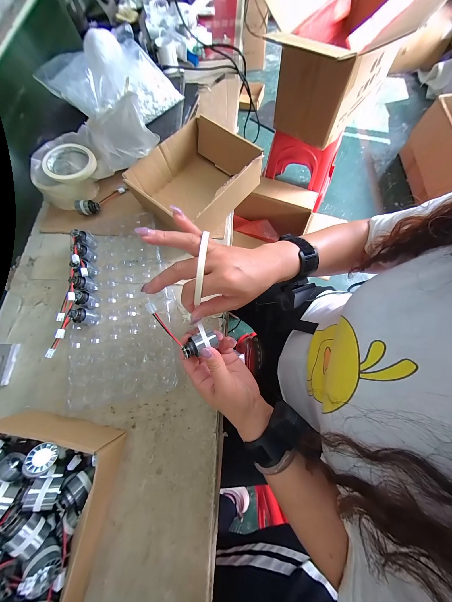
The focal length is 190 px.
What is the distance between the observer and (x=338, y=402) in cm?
19.9

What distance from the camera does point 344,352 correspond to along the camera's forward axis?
0.719ft

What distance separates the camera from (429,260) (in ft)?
0.582

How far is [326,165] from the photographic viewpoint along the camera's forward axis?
0.944m

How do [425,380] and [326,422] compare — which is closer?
[425,380]

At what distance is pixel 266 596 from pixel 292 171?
1776 mm

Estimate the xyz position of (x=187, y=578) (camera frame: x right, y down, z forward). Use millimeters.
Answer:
(-49, 360, 250)

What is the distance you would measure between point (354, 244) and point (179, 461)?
0.415 metres

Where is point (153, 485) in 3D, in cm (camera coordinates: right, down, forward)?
(-10.6, 26.8, 28.0)

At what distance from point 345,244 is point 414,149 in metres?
1.444

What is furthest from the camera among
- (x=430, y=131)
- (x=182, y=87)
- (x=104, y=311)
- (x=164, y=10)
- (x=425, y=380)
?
(x=430, y=131)

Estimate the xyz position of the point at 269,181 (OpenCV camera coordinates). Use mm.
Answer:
(219, -607, 976)

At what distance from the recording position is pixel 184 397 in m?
0.314

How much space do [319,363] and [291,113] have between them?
1.075m

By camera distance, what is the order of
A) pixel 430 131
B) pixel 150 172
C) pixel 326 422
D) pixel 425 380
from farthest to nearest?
1. pixel 430 131
2. pixel 150 172
3. pixel 326 422
4. pixel 425 380

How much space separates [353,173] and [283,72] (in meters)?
0.884

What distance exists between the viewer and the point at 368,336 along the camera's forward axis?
200 millimetres

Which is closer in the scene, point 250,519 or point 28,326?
point 28,326

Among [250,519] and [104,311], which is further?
[250,519]

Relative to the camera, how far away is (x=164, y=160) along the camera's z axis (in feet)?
1.333

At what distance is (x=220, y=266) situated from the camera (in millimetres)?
204

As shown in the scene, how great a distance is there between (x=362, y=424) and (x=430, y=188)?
158.1 cm

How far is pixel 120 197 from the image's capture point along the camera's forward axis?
0.432 meters
